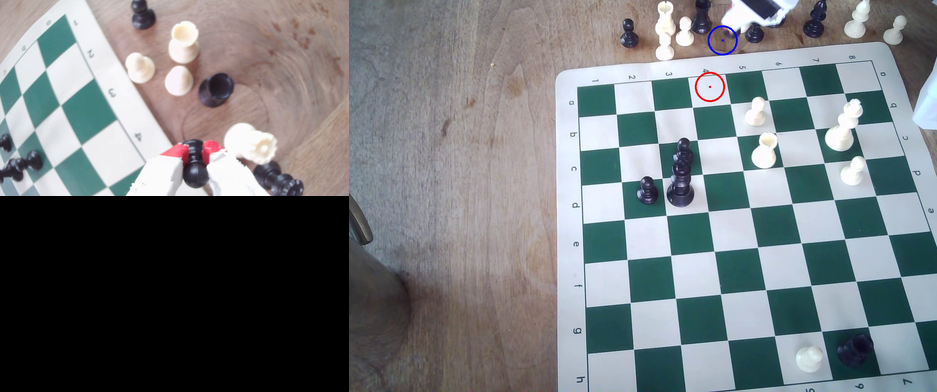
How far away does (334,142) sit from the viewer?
15.5cm

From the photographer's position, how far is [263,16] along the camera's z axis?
6.44 inches

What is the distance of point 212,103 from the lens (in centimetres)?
14.6

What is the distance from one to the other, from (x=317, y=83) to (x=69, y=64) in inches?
8.14

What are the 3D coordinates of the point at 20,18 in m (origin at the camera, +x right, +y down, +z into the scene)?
(-0.184, -0.095, 0.163)

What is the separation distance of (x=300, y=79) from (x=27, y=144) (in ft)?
0.802

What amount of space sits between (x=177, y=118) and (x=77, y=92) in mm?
80

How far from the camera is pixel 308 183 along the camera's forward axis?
0.152m

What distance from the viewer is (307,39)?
0.162m

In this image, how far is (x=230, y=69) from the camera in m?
0.159

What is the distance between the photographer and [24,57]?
0.518 ft

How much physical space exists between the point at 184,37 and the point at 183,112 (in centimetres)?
5.2

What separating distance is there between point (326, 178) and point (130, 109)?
0.594 ft

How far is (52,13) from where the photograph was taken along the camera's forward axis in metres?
0.162

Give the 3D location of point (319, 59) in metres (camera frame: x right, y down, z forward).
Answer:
(0.121, -0.039, 0.161)

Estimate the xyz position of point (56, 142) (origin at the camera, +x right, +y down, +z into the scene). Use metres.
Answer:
(-0.103, 0.033, 0.152)

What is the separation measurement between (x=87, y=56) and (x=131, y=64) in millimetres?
55

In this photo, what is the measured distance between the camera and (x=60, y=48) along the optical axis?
159 mm
